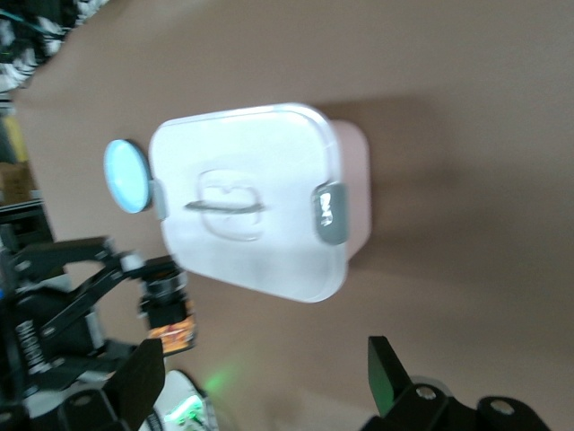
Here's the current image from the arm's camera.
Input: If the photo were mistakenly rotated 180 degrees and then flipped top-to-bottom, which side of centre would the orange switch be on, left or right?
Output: right
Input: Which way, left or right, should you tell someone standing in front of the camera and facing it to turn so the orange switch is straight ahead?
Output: right
